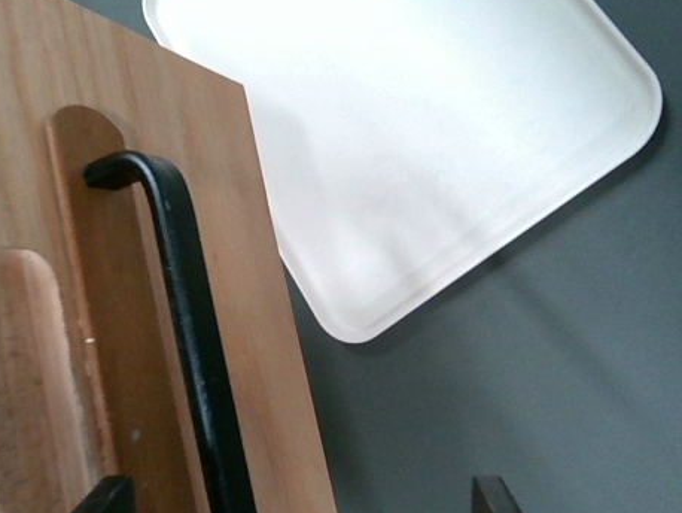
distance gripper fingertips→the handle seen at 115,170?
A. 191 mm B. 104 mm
B
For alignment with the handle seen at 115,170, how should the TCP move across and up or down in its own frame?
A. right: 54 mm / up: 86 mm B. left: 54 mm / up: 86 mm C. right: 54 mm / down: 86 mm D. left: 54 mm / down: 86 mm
B
